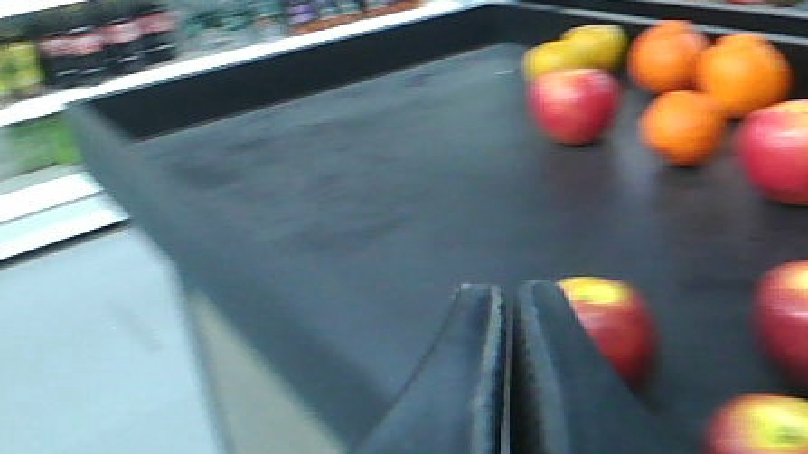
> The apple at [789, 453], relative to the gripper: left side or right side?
Right
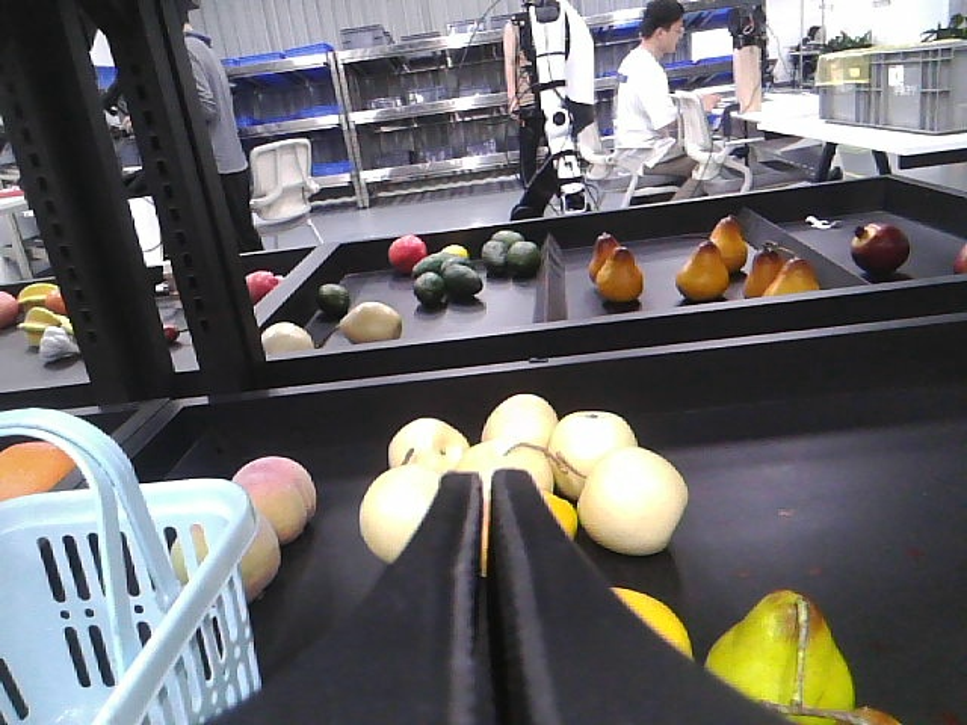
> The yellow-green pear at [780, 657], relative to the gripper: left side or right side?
Right
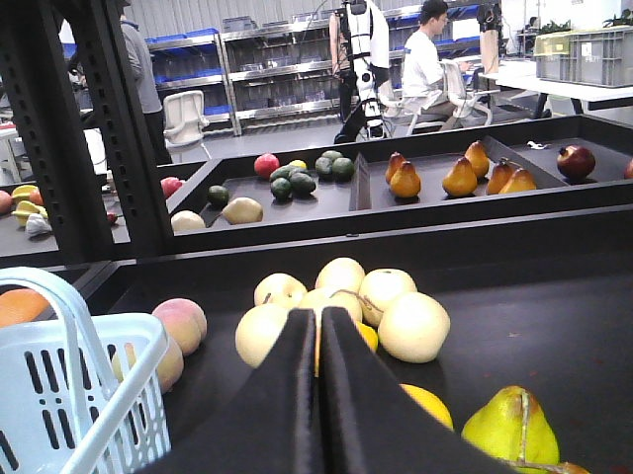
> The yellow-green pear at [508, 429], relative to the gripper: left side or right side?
Right
